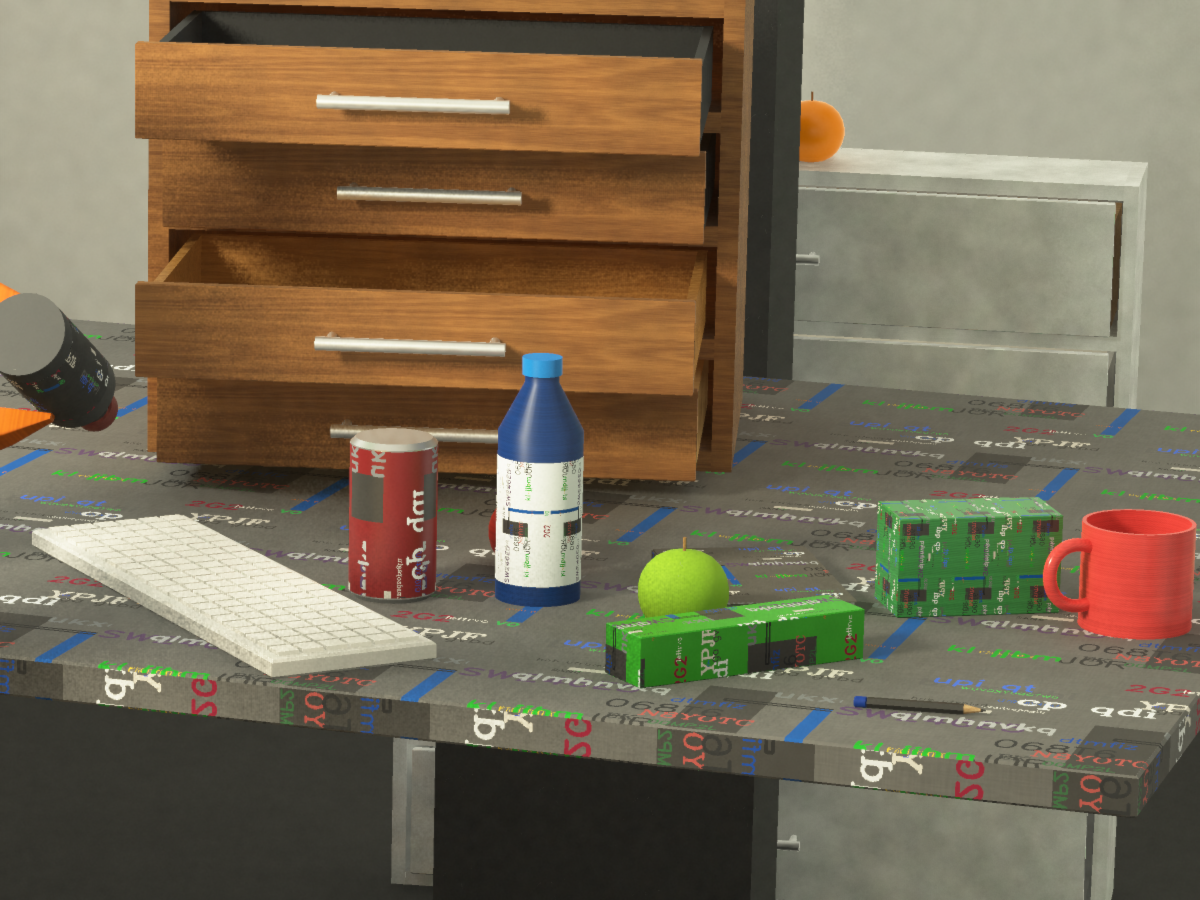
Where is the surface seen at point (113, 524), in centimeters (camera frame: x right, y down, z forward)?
(-38.0, 5.8, 381.0)

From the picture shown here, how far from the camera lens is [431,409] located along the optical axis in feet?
13.120

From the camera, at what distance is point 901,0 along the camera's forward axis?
6.263 meters

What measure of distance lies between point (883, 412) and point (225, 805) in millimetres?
1692

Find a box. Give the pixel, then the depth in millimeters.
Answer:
(965, 556), 3647 millimeters

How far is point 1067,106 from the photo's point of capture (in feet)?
20.526

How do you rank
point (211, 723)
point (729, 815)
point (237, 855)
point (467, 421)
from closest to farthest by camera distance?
point (467, 421) < point (729, 815) < point (237, 855) < point (211, 723)

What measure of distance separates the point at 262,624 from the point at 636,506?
0.549 metres

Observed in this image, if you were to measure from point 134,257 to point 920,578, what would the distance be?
9.867ft

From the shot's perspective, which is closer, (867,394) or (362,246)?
(362,246)

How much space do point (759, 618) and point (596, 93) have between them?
20.75 inches

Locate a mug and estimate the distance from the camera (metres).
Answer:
(1130, 574), 3.592 metres

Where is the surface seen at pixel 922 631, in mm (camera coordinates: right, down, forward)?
(239, 134, 3610)

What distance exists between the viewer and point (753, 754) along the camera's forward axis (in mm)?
3325

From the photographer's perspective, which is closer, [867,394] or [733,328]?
[733,328]

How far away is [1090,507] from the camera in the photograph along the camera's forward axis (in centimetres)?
402.3

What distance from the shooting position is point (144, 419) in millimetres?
4273

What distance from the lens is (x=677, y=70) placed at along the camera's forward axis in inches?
149.70

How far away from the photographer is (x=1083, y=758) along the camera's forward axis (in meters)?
3.285
